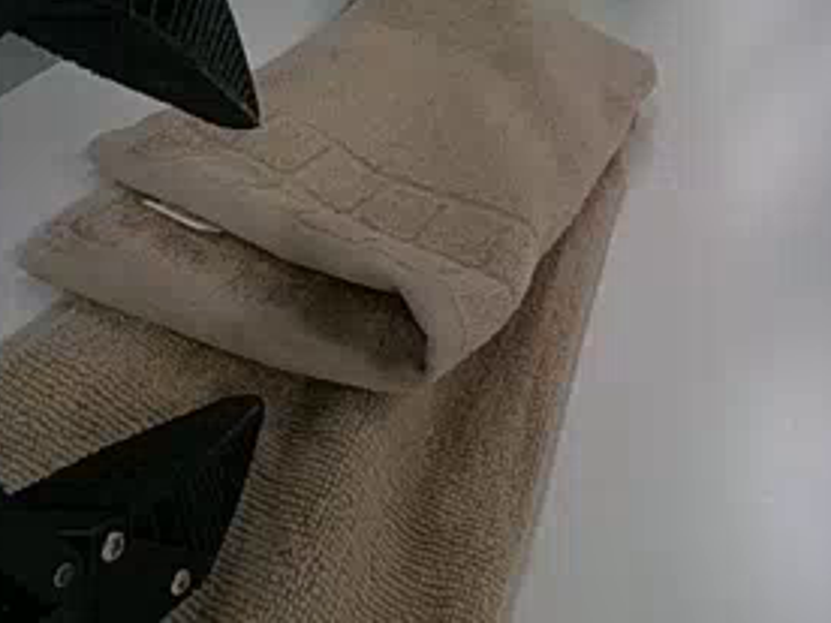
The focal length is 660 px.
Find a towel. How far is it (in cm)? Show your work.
Position in the image: (269, 284)
Edge pixels: (62, 217), (577, 354)
Apparent size = sqrt((577 - 62)**2 + (354 - 217)**2) = 533 px
Real size ~ 18.6 cm
Depth = focal length * real size / apparent size = 660 * 18.6 / 533 = 23.0 cm
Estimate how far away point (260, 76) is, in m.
0.297
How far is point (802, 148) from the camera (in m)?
0.456
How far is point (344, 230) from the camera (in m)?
0.229
